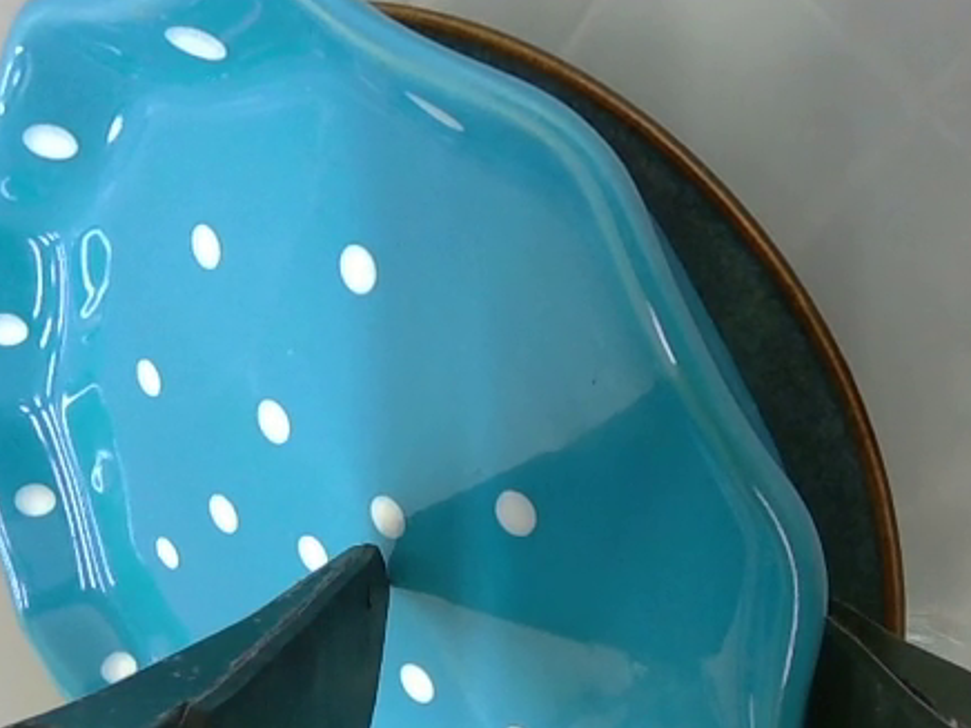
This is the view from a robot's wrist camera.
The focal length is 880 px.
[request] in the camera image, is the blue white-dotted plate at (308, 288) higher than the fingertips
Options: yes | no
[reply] yes
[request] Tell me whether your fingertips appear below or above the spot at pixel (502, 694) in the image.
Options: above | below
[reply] above
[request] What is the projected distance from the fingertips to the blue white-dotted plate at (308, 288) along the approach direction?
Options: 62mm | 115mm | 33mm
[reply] 33mm
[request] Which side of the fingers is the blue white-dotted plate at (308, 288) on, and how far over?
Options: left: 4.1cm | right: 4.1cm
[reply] left: 4.1cm
